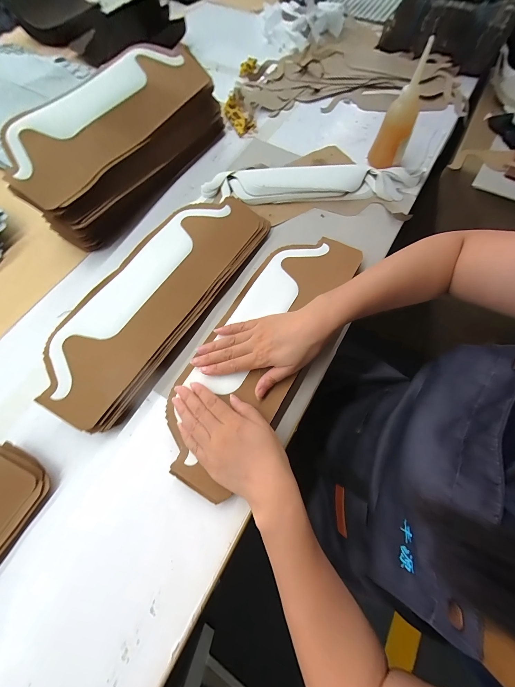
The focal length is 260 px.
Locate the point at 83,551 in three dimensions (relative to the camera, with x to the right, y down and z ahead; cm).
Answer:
(-20.2, 24.2, 29.9)

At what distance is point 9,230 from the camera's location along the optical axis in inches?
18.25

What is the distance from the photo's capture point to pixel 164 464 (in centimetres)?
33.2

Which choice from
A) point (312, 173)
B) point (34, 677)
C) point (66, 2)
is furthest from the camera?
point (66, 2)

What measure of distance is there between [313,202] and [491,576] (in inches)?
21.09

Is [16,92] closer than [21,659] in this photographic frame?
No

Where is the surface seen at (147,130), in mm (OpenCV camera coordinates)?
(-198, -382, 462)

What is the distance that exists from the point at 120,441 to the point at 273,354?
23.6cm

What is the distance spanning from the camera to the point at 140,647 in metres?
0.263

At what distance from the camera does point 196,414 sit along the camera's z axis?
0.316m

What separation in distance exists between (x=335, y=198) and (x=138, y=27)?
2.250 ft

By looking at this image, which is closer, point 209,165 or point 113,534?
point 113,534

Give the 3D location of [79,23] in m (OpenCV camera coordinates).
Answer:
(-0.478, -0.859, 0.691)

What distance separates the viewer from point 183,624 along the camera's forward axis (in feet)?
0.880

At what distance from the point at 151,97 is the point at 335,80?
455 mm

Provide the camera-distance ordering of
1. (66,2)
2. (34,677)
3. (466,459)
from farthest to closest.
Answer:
(66,2), (34,677), (466,459)

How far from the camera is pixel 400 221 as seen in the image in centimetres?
46.4

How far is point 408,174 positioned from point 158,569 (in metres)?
0.738

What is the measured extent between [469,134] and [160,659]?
1063 mm

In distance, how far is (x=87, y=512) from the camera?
31.6cm

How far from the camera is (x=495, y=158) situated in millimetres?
569

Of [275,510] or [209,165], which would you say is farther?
[209,165]

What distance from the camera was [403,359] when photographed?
0.567 m
